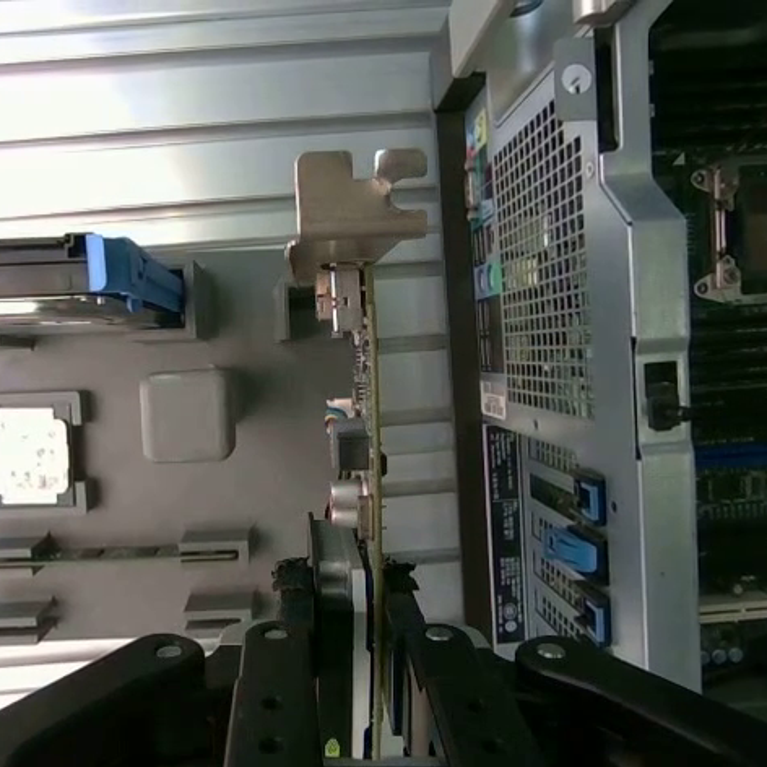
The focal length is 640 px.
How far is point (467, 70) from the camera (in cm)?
28.0
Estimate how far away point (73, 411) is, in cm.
32.9
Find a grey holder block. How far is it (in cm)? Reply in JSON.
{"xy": [2, 621], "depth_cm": 32.4}
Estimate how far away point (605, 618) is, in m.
0.208
